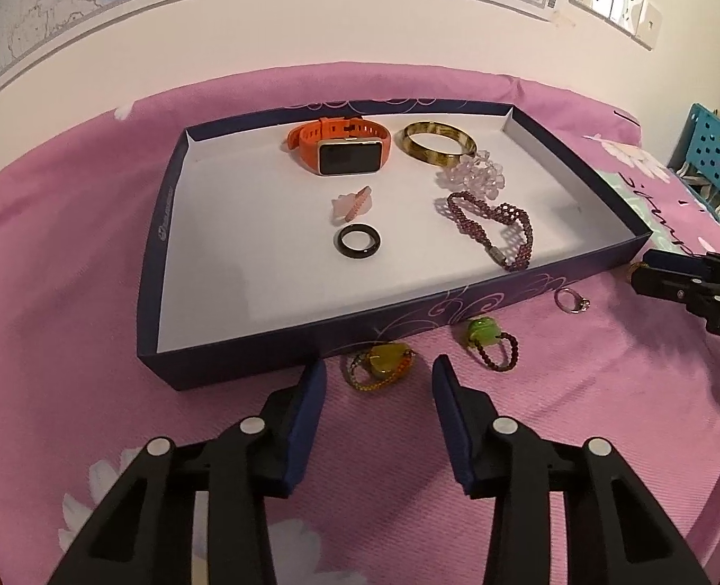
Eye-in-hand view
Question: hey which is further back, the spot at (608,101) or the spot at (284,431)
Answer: The spot at (608,101)

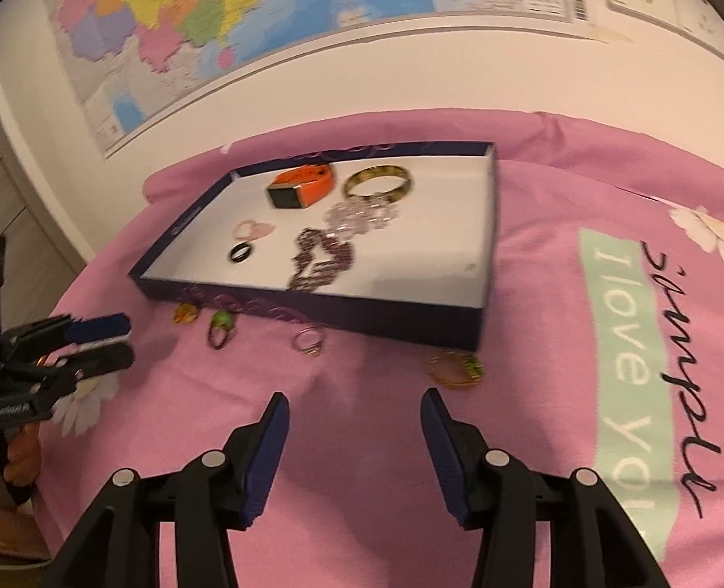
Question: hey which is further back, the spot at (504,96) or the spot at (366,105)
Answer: The spot at (366,105)

